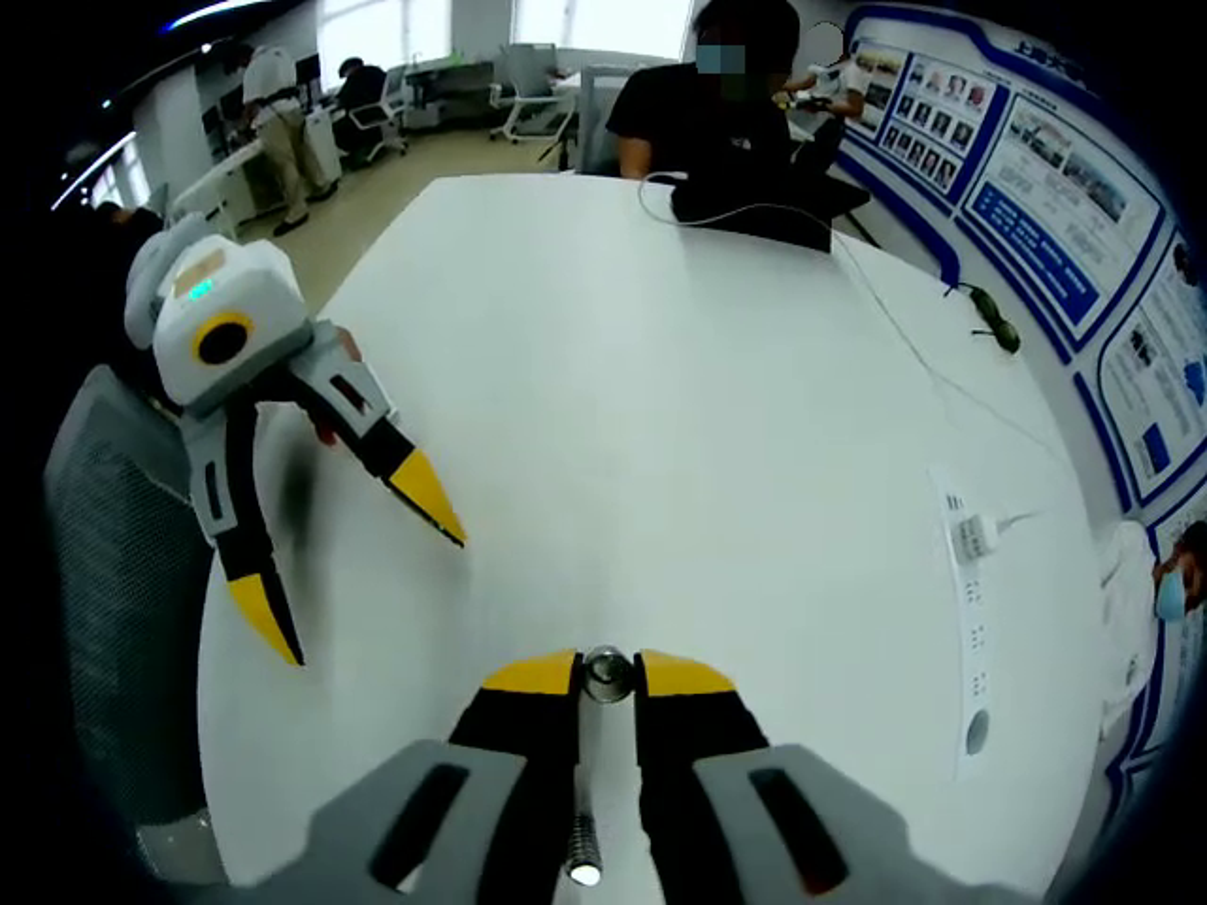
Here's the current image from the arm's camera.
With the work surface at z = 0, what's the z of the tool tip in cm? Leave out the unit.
7.0
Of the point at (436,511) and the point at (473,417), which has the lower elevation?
point at (473,417)
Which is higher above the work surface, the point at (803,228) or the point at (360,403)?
point at (360,403)
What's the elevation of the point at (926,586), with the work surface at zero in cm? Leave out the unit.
0.0
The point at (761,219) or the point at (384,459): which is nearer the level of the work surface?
point at (761,219)
